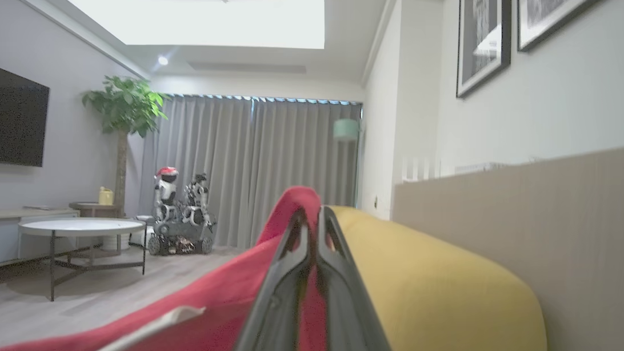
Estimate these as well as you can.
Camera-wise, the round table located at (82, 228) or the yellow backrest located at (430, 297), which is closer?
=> the yellow backrest
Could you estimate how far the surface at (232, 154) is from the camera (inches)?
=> about 154.9 inches
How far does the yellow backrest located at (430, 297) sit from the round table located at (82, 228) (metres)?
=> about 2.216 metres
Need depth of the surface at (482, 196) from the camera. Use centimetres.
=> about 76.0 centimetres
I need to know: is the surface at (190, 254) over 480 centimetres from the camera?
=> nope
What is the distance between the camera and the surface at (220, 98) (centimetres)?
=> about 402.5 centimetres
